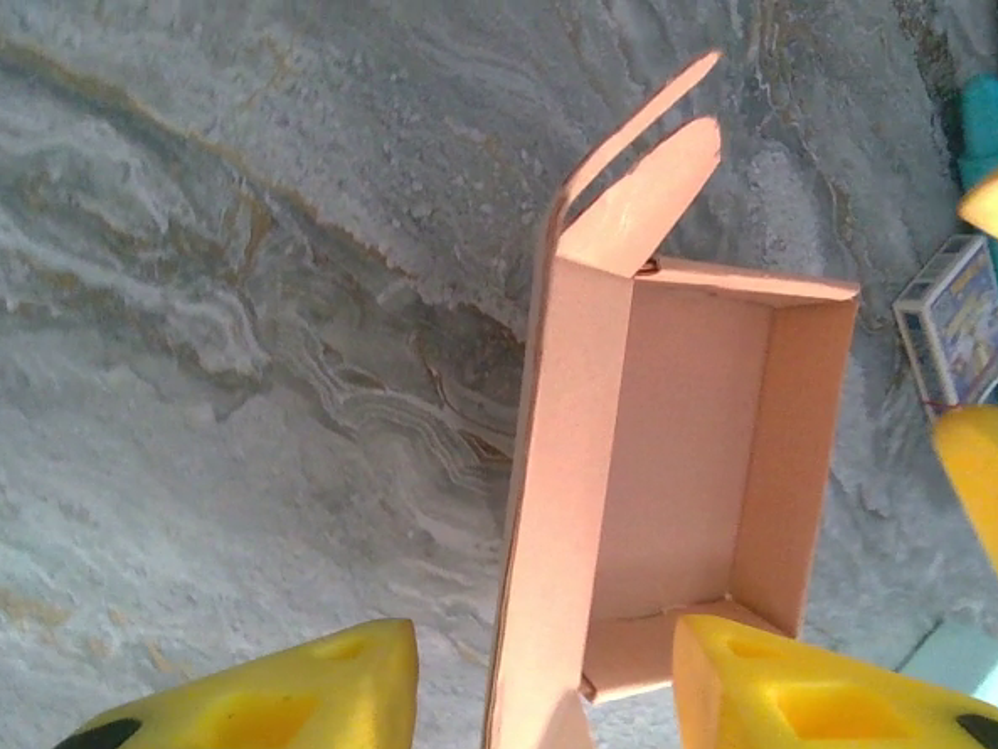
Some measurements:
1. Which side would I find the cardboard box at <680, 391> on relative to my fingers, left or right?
right
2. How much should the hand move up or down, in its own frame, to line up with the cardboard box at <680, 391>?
4.2 cm down
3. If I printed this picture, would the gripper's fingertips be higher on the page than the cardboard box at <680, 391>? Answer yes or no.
no
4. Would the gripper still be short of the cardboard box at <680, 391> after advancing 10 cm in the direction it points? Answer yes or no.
yes
